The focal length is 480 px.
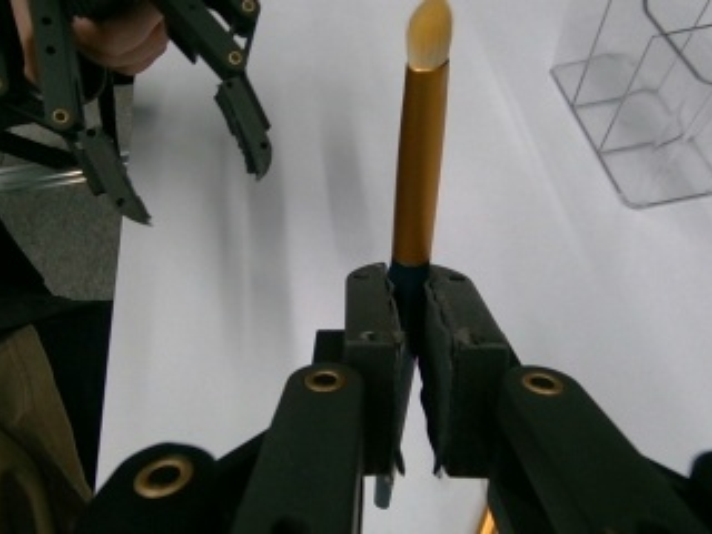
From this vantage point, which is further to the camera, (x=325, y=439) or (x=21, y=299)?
(x=21, y=299)

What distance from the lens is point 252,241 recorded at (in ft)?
0.936

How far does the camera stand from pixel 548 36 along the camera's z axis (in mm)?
352

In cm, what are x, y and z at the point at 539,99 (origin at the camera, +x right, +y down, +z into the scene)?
(12.2, -11.2, 32.2)

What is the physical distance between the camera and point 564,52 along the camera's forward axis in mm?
311

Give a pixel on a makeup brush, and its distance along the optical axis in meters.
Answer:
(419, 156), 0.086 meters

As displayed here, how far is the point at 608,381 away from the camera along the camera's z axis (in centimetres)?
22.6

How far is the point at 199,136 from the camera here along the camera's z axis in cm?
33.1

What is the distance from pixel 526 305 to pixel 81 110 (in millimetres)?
217

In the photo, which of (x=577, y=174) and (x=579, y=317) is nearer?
(x=579, y=317)

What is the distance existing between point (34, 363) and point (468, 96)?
367mm

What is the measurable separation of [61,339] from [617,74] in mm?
418

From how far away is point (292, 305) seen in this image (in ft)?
0.860

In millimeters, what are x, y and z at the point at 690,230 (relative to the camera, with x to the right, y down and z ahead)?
(183, -20, 262)

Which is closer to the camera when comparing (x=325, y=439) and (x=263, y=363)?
(x=325, y=439)

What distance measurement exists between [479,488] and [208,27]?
0.224m

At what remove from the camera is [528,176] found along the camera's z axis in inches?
11.44

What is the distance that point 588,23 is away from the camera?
27.6 cm
